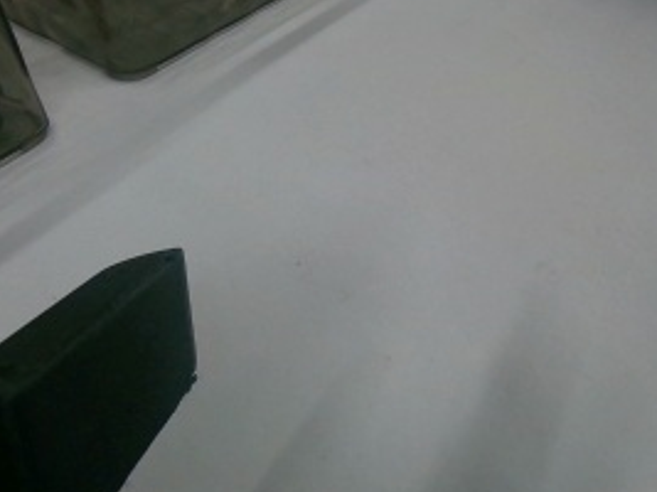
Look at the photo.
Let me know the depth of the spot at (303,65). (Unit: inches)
9.0 inches
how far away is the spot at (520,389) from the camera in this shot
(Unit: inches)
5.6 inches
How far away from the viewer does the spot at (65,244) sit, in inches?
6.5 inches
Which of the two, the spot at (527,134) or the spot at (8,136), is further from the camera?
the spot at (527,134)
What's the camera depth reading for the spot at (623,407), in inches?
5.5 inches
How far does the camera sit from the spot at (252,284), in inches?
6.3 inches
